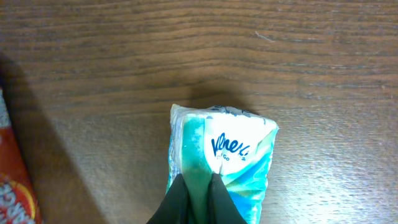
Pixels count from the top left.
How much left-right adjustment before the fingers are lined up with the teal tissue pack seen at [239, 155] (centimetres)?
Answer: 2.0 cm to the right
